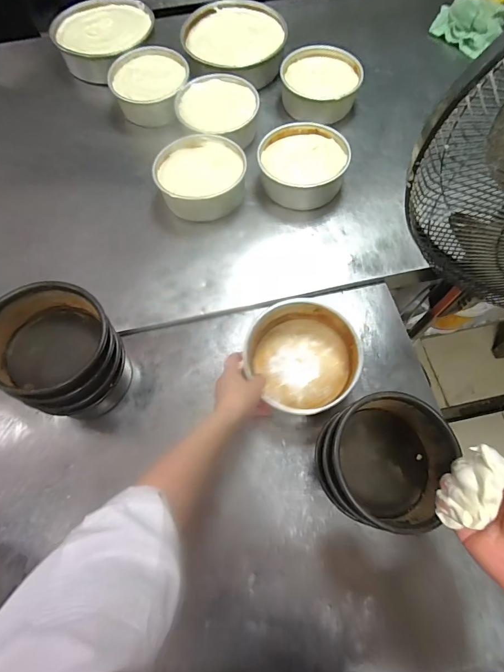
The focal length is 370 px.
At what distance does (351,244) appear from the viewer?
75.0cm

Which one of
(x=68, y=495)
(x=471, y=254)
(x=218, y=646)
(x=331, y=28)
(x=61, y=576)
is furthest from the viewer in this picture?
(x=331, y=28)

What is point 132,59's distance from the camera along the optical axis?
916 millimetres

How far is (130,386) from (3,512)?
26.4 cm

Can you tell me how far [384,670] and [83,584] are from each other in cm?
46.5

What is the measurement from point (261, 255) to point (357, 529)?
1.689 feet

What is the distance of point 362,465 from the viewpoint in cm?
51.6

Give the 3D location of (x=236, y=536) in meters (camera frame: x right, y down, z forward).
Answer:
(-0.023, 0.299, 0.546)

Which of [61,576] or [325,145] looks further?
[325,145]

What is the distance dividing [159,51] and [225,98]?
0.803ft

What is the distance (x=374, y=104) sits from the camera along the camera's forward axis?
3.038 feet

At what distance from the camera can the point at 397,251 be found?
2.416ft

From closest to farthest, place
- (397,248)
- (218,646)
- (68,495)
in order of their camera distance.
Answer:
(218,646), (68,495), (397,248)

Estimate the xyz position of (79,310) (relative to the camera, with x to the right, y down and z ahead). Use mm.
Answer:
(-276, -40, 589)

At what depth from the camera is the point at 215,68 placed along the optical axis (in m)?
0.882

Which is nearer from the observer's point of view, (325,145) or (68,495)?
(68,495)

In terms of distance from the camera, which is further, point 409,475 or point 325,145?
point 325,145

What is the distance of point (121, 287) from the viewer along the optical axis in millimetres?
751

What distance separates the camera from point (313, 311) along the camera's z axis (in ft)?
2.122

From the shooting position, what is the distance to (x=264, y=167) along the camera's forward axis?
75.8cm

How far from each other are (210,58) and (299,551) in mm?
1071

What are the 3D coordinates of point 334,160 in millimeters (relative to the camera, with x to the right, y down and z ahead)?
(164, -348, 736)

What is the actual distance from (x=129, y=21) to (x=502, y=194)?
108.5cm
